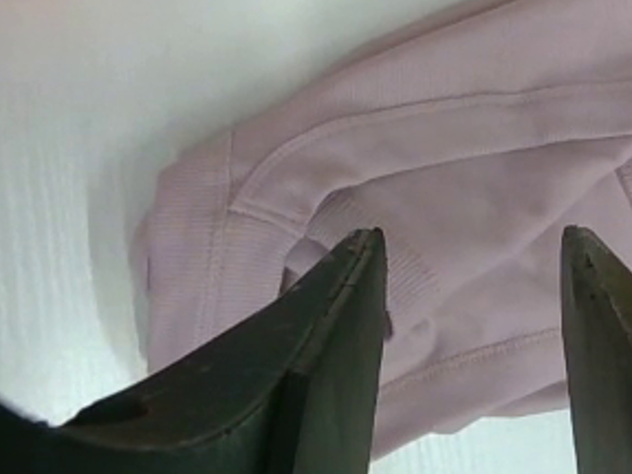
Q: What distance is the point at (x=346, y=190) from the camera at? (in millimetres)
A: Approx. 307 millimetres
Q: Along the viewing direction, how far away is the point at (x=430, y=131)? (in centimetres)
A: Approx. 32.4 centimetres
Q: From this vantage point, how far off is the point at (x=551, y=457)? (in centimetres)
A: Approx. 38.9 centimetres
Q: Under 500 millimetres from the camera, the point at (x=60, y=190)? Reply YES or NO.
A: YES
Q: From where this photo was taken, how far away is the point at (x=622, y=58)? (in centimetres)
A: Approx. 34.3 centimetres
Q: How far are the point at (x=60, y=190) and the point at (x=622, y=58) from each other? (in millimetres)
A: Approx. 224 millimetres
